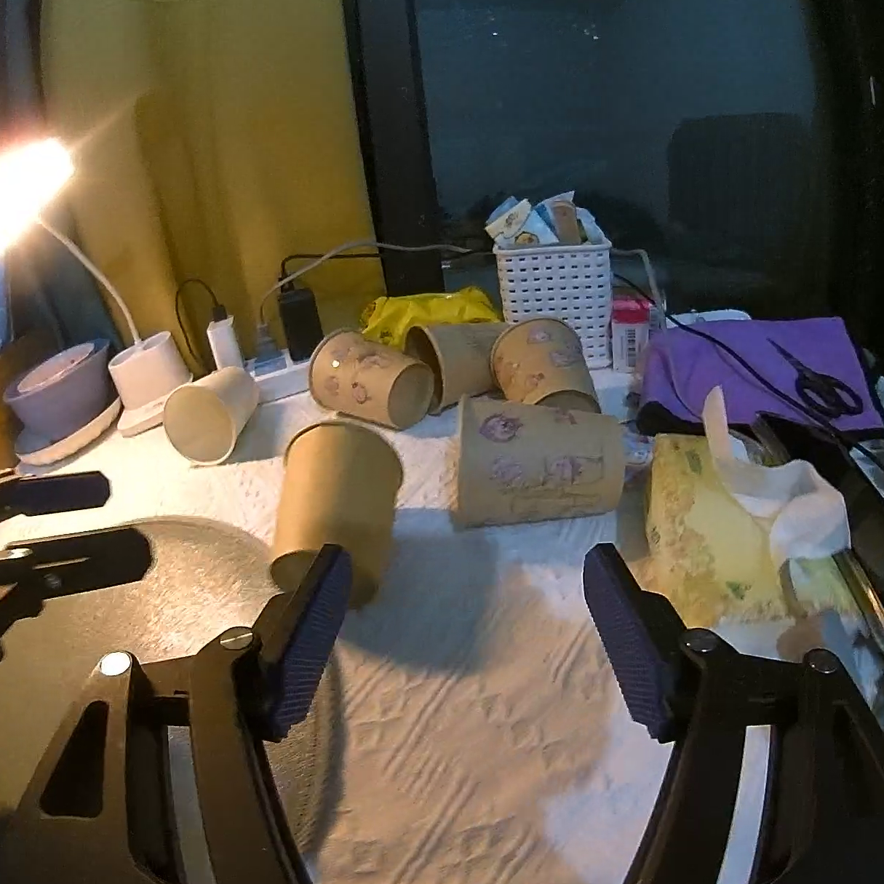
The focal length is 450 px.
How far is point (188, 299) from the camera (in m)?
0.423
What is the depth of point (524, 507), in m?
0.218
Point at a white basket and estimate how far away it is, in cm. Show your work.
Position in the image: (564, 283)
Endpoints: (502, 309), (611, 304)
Span in pixels = sqrt((611 - 502)^2 + (309 - 304)^2) = 109 px
Real span ≈ 9.4 cm
Depth = focal length * real span / span in pixels = 450 * 9.4 / 109 = 38.8 cm
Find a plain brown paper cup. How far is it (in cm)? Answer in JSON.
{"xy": [341, 473], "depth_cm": 20.7}
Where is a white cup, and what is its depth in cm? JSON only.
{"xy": [204, 417], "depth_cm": 32.7}
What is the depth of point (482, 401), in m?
0.226
